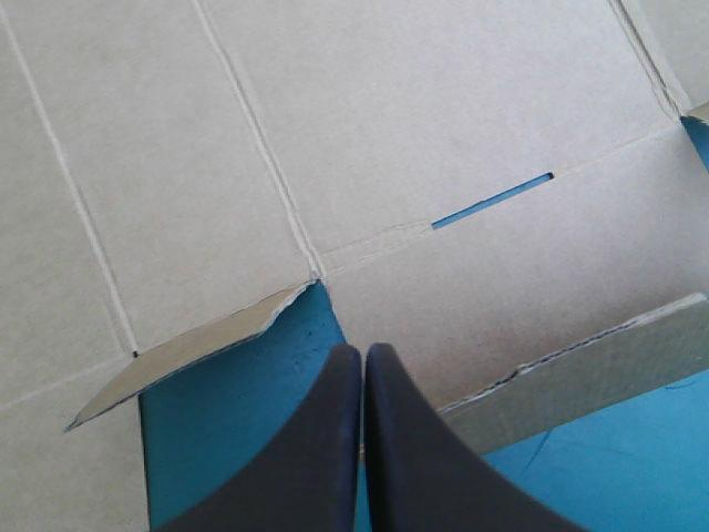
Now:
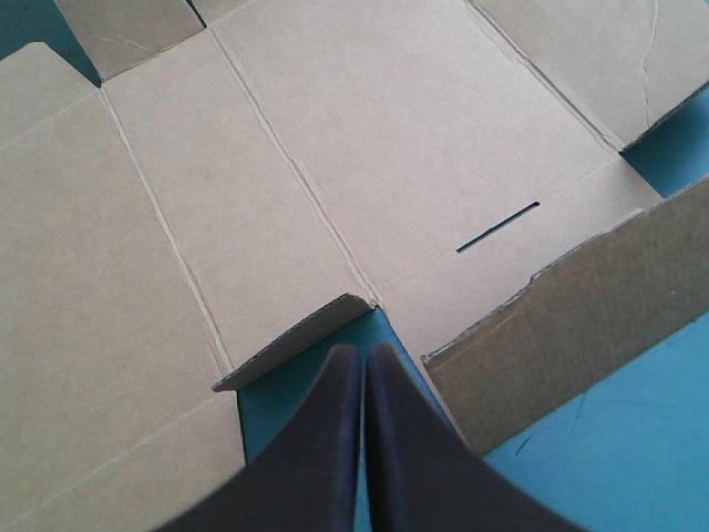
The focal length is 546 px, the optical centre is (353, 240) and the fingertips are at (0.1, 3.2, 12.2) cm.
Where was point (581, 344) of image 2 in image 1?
[562, 406]
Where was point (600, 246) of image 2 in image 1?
[627, 337]
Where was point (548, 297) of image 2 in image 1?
[535, 384]
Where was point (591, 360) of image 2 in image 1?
[568, 412]
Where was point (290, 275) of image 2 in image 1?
[211, 221]
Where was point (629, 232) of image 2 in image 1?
[673, 320]
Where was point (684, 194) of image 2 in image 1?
out of view
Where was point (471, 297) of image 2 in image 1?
[439, 290]
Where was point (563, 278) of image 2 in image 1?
[561, 368]
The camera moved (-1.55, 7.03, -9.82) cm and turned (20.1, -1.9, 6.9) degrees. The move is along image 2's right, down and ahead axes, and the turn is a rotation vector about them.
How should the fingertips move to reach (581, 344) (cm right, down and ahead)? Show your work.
In image 1: (562, 406)
Lens distortion: small
With the camera's turn undone = (562, 406) rotated by (-20.1, 1.9, -6.9) degrees = (661, 620)
Shift in y = 620 - 344 = 276 px
Pixels from centre = 620 - 240 = 380 px
Depth = (focal length × move down - pixels from centre × move ahead) / shift = (546 × 7.03 - 380 × (-9.82)) / 276 = (3838.38 - (-3731.6)) / 276 = 7569.98 / 276 = 27.4 cm
Right of the camera = (x - centre x) × depth / focal length = (581 - 353) × 27.4 / 546 = 11.4 cm
Down from the camera = (y - centre y) × depth / focal length = (344 - 240) × 27.4 / 546 = 5.2 cm
Offset = (right, down, depth) - fingertips = (11.4, 5.2, 27.4) - (0.1, 3.2, 12.2) = (11.3, 2.0, 15.2) cm
If I closed now, would that point be between the fingertips? no
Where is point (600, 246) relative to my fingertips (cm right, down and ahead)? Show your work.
In image 1: (627, 337)
Lens distortion: small
With the camera's turn undone = (627, 337) rotated by (-20.1, 1.9, -6.9) degrees = (711, 518)
Shift in y = 518 - 246 = 272 px
Pixels from centre = 518 - 240 = 278 px
Depth = (focal length × move down - pixels from centre × move ahead) / shift = (546 × 7.03 - 278 × (-9.82)) / 272 = (3838.38 - (-2729.96)) / 272 = 6568.34 / 272 = 24.1 cm
Right of the camera = (x - centre x) × depth / focal length = (600 - 353) × 24.1 / 546 = 10.9 cm
Down from the camera = (y - centre y) × depth / focal length = (246 - 240) × 24.1 / 546 = 0.3 cm
Offset = (right, down, depth) - fingertips = (10.9, 0.3, 24.1) - (0.1, 3.2, 12.2) = (10.8, -2.9, 11.9) cm
If I closed now, would that point be between the fingertips? no
